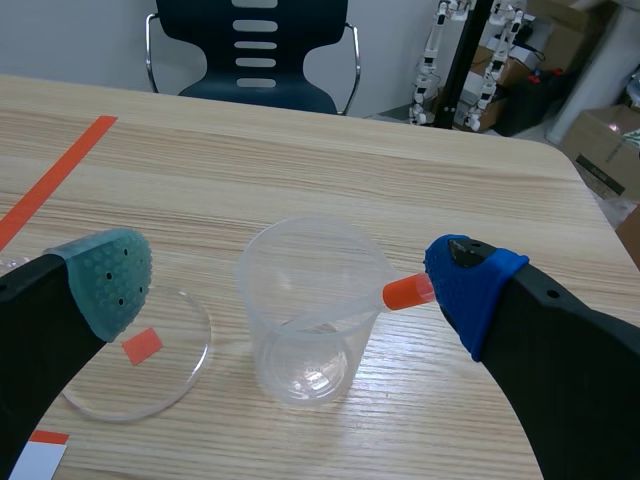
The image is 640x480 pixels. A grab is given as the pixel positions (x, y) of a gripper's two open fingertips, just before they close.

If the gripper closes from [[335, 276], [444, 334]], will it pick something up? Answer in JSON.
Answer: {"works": true}

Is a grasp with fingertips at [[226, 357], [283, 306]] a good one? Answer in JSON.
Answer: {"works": true}

